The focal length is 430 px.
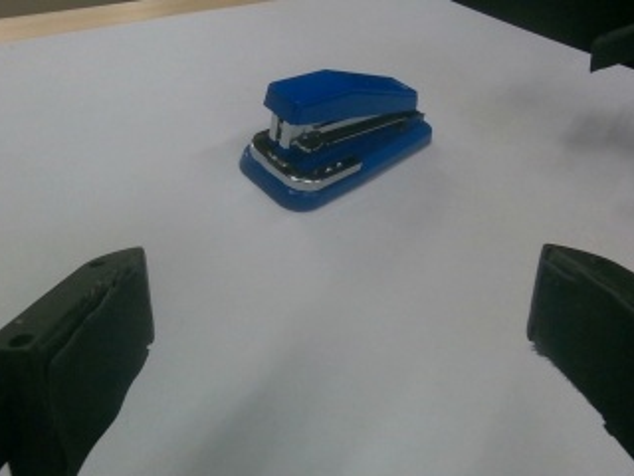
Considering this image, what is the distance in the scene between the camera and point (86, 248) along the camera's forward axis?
0.615 ft

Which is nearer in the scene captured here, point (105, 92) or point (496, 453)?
point (496, 453)

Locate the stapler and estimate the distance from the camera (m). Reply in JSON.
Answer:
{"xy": [333, 137], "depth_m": 0.237}

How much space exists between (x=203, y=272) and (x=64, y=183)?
0.304 ft

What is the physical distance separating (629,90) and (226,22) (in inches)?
15.94

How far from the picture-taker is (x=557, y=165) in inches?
12.28

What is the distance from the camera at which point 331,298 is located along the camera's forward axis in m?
0.192

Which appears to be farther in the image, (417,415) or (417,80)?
(417,80)

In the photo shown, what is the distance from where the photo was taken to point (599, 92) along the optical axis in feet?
1.400

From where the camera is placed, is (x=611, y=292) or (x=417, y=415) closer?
(x=611, y=292)

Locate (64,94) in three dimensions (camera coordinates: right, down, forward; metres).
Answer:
(-0.164, -0.093, 0.270)

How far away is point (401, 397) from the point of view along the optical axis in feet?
0.539

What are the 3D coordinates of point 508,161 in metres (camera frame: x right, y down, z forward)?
(0.133, -0.053, 0.305)

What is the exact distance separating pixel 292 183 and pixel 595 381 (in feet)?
0.547

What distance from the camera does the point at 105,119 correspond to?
25.8 cm

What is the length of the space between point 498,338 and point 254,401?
4.35 inches

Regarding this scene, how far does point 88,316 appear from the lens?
6.8cm

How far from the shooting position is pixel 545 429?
0.166 metres
